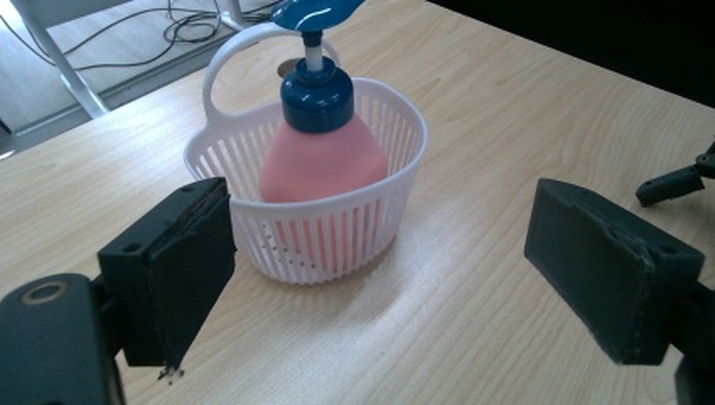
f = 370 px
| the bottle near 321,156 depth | 19 cm |
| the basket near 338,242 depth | 22 cm |
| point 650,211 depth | 30 cm |
